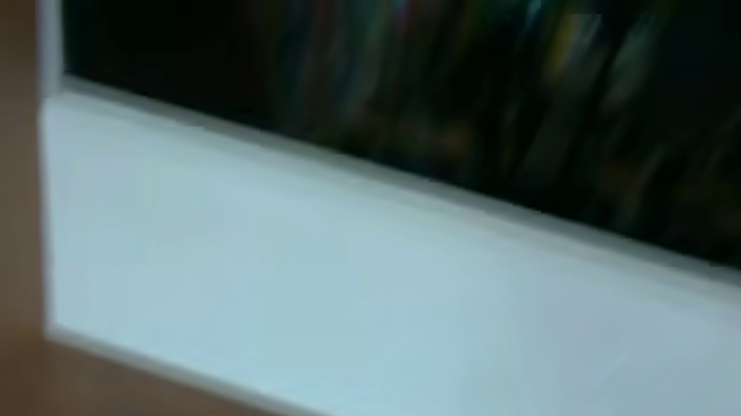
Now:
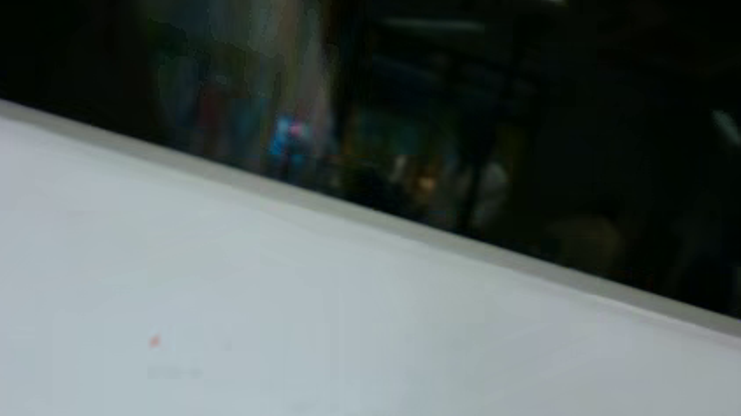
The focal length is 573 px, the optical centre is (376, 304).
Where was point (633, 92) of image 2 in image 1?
[739, 89]
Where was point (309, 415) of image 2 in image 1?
[402, 381]
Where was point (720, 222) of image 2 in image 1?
out of view
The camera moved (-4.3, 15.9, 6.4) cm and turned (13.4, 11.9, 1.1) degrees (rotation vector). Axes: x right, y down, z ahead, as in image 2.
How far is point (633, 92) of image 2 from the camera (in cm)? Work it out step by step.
In image 1: (739, 89)
Lens distortion: small
With the camera's turn undone = (739, 89) rotated by (-13.4, -11.9, -1.1) degrees = (573, 240)
Parallax in y = 240 - 92 = 148 px
Pixels from centre = 240 - 304 = -64 px
Depth = (focal length × move down - pixels from centre × move ahead) / parallax = (573 × 15.9 - (-64) × 6.4) / 148 = (9110.7 - (-409.6)) / 148 = 9520.3 / 148 = 64.3 cm
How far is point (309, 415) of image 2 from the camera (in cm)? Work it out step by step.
In image 1: (402, 381)
Lens distortion: small
With the camera's turn undone = (402, 381) rotated by (-13.4, -11.9, -1.1) degrees = (282, 528)
Parallax in y = 528 - 415 = 113 px
Pixels from centre = 528 - 304 = 224 px
Depth = (focal length × move down - pixels from centre × move ahead) / parallax = (573 × 15.9 - 224 × 6.4) / 113 = (9110.7 - 1433.6) / 113 = 7677.1 / 113 = 67.9 cm
